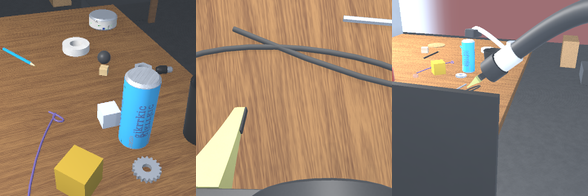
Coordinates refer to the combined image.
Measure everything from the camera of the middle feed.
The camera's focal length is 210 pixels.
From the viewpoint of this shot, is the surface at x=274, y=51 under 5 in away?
No

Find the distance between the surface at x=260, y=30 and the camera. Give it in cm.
20.8

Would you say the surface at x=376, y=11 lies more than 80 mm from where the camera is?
Yes

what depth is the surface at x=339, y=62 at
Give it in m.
0.199

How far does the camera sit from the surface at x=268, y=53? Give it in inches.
8.1

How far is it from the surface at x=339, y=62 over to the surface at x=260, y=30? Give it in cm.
8.2

